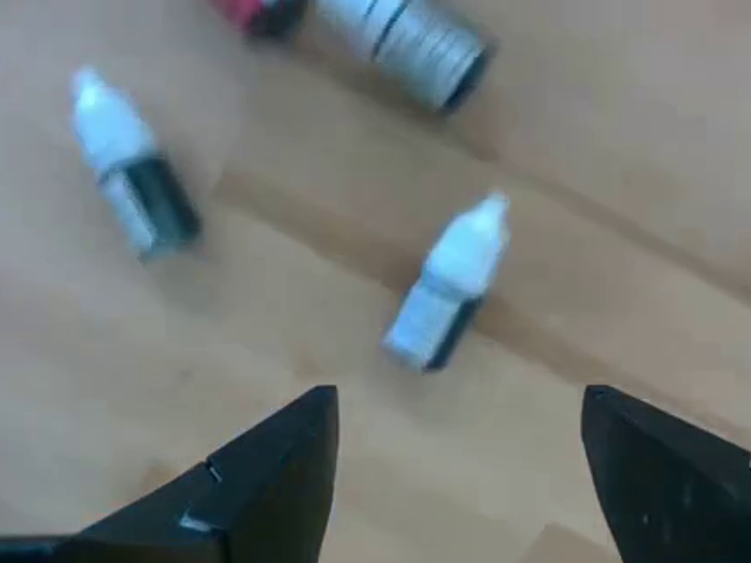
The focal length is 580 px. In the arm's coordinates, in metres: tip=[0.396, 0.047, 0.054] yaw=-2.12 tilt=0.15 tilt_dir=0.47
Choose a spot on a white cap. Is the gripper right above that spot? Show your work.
White cap: pixel (467, 255)
Spot straight below the gripper: (483, 326)
Gap right in the image ~ -0.004 m
Gap up in the image ~ 0.023 m
Image right, in the arm's axes = (cos(yaw), sin(yaw)) = (cos(-2.12), sin(-2.12)) = (-0.522, -0.853)
Image up, in the arm's axes = (-sin(yaw), cos(yaw)) = (0.853, -0.522)
Move = gap right * image right + gap up * image up = -0.004 * (-0.522, -0.853) + 0.023 * (0.853, -0.522) = (0.022, -0.009) m
New position = tip + move = (0.396, 0.047) + (0.022, -0.009) = (0.418, 0.038) m
Distance to move = sqrt(0.022**2 + (-0.009)**2) = 0.024 m
Lined up (within 0.02 m)? 0.024 >= 0.02, so no
